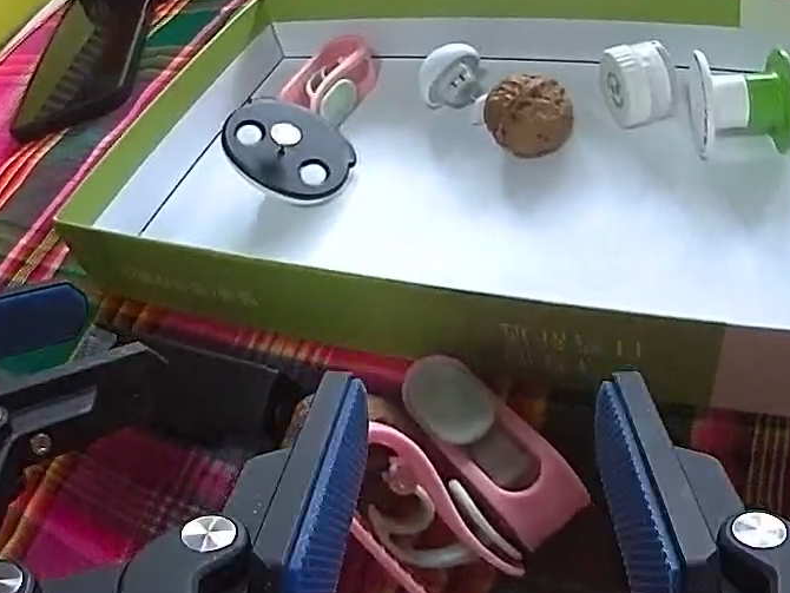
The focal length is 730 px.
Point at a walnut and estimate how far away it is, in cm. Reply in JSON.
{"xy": [528, 110], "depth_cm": 23.1}
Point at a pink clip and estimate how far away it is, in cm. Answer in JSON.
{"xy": [338, 72], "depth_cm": 27.4}
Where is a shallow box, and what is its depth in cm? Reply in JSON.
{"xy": [738, 275], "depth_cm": 19.5}
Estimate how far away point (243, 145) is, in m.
0.236
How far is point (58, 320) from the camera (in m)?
0.183
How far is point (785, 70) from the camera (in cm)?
20.6
